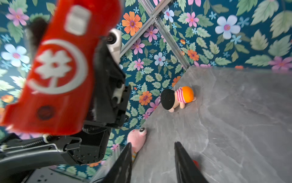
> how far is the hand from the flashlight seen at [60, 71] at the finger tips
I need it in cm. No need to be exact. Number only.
9
